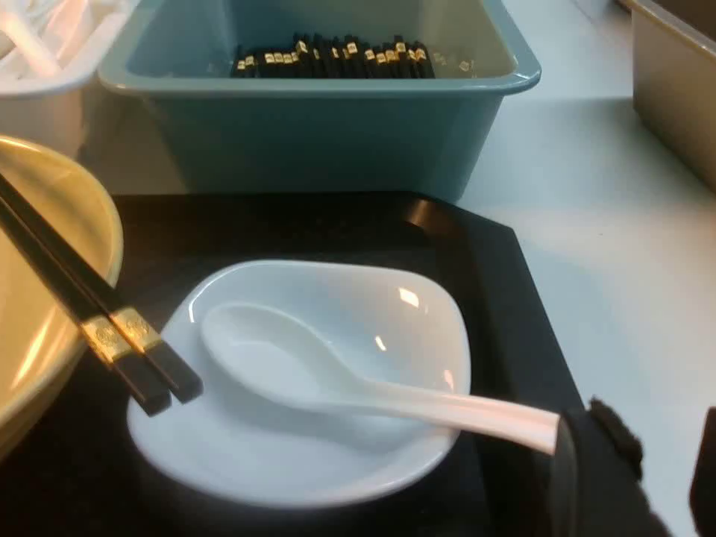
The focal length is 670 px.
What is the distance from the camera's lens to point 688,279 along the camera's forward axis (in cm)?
37.2

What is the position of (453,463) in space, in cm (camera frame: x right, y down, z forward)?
(3.9, 7.9, 27.2)

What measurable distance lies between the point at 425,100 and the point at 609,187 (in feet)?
0.554

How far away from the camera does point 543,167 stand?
0.471 m

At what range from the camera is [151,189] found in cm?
42.9

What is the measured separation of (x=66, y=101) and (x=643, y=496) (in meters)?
0.363

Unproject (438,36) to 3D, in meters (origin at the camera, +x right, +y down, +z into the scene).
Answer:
(0.067, -0.192, 0.561)

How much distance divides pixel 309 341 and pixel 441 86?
0.149 m

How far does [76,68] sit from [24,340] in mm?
148

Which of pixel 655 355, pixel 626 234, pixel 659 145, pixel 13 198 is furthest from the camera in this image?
pixel 659 145

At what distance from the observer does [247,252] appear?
0.388m

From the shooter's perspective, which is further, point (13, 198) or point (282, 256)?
point (282, 256)

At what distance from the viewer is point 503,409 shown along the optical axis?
23.1 centimetres

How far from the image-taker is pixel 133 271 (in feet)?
1.230

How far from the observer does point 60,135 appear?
38.6 cm

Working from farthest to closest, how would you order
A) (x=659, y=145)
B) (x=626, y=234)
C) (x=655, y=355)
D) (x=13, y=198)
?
1. (x=659, y=145)
2. (x=626, y=234)
3. (x=655, y=355)
4. (x=13, y=198)

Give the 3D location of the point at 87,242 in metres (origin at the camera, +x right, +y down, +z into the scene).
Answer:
(-0.104, -0.010, 0.270)

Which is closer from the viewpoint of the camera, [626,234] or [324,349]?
[324,349]

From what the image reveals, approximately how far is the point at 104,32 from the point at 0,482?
260mm

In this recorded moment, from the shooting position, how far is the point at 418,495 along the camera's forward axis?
0.262m

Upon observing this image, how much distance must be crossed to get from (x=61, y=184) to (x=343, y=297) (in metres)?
0.128

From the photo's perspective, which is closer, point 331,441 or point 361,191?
point 331,441

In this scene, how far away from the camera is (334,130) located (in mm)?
372
